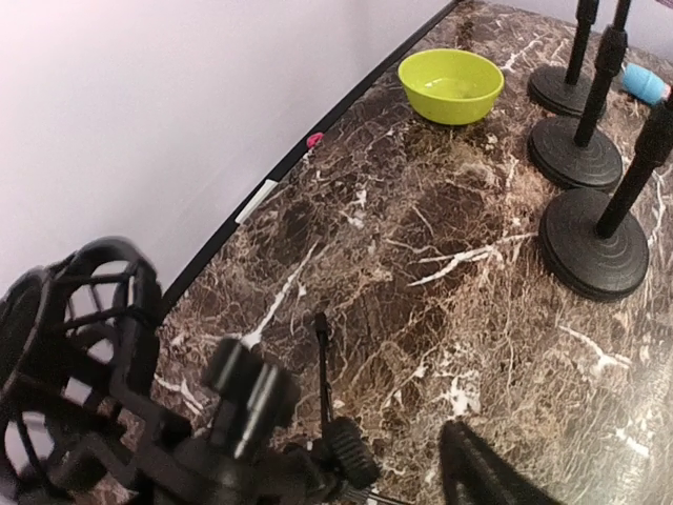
Say the depth of the spot at pixel [157, 159].
26.6 centimeters
The spot at pixel [354, 132] is how far from the camera?
38.2 centimeters
Tell me how far into the scene the spot at pixel [551, 490] sits, measured from the camera.
17.1 centimeters
How much deeper does the spot at pixel [459, 89] sit in the image than the spot at pixel [192, 194]?
5.9 centimeters
